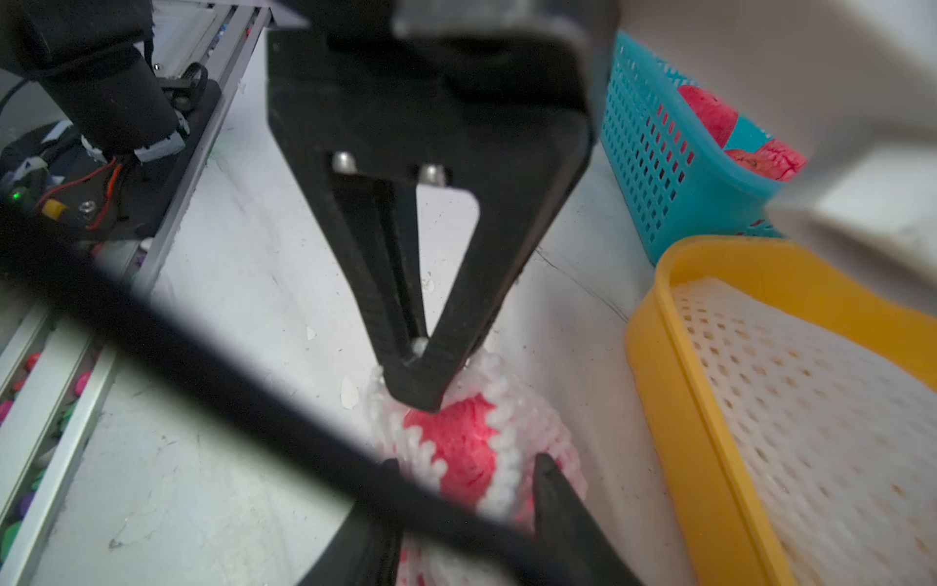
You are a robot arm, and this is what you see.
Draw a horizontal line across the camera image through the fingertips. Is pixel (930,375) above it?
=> Yes.
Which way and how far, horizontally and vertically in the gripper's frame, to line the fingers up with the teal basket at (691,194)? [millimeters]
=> Go 142 mm to the right and 44 mm up.
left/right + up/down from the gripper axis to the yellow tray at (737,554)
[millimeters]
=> To line the gripper up with the yellow tray at (737,554) in its own frame, it should move 106 mm to the right and 56 mm down.
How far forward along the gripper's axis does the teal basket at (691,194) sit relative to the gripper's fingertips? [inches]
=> 6 in or so.
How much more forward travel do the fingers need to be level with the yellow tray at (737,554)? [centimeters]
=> 1 cm.
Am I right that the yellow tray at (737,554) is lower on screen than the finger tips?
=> Yes.
